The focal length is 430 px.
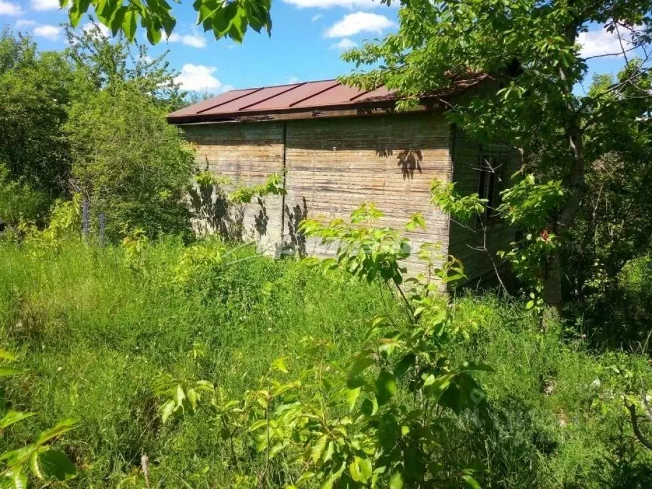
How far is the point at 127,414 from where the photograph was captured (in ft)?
10.4

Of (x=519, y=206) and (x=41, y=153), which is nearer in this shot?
(x=519, y=206)

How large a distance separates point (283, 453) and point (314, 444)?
1.17 metres

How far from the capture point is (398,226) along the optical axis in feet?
22.0

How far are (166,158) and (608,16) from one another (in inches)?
294

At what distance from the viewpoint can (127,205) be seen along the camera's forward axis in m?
8.16

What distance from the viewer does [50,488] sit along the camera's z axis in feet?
8.32

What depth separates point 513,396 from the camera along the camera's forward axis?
3648mm

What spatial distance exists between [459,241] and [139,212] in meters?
6.03

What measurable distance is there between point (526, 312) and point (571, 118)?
228cm

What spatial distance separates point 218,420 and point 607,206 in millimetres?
5936

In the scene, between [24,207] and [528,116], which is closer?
[528,116]

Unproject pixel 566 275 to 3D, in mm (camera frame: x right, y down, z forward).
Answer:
(3508, 451, 6281)

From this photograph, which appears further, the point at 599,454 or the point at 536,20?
the point at 536,20

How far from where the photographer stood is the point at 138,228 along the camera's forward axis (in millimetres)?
7727

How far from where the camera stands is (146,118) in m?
8.55

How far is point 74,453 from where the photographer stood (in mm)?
2961

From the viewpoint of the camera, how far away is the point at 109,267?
19.2ft

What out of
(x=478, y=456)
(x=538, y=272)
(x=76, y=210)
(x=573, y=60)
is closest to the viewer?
(x=478, y=456)

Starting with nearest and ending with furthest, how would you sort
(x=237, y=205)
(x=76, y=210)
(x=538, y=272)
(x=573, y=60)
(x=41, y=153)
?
(x=573, y=60)
(x=538, y=272)
(x=76, y=210)
(x=237, y=205)
(x=41, y=153)

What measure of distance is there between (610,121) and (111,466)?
583 centimetres

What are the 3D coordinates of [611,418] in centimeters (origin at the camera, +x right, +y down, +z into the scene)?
(225, 137, 339)

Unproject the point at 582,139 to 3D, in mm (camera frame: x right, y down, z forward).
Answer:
(3379, -1379, 5660)
